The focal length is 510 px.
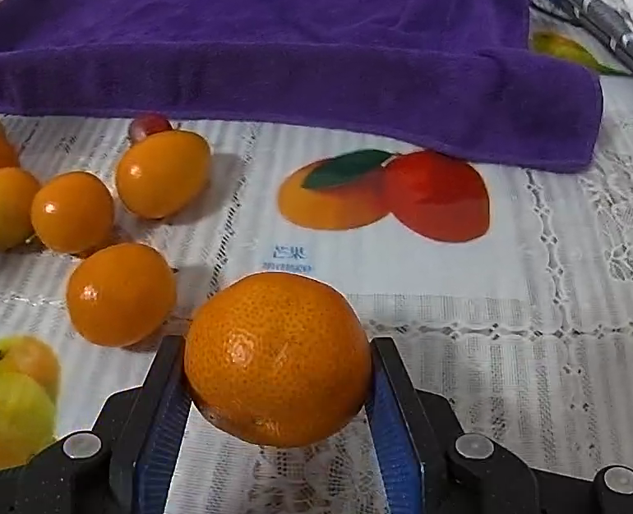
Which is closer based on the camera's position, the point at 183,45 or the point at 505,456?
the point at 505,456

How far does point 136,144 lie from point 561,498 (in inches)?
7.12

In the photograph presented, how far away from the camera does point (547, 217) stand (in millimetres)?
188

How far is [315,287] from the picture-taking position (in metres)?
0.11

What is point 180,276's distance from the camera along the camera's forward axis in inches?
6.98

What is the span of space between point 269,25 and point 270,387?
25.1 centimetres

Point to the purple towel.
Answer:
(261, 33)

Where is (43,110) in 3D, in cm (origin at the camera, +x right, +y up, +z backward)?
(-15.1, 8.0, -24.2)

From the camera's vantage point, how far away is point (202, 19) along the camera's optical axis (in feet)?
0.98

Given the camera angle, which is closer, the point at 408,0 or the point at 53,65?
the point at 53,65

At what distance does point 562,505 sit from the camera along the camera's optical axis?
0.07m

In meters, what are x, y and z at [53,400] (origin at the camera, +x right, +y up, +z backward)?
(-0.084, -0.048, -0.145)

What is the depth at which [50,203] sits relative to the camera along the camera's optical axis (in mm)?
168

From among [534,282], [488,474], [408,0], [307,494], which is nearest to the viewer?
[488,474]

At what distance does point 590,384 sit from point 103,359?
16.0cm

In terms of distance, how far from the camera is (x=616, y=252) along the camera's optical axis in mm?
176

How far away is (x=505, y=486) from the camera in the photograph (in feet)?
0.23

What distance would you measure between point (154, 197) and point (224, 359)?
0.10 m
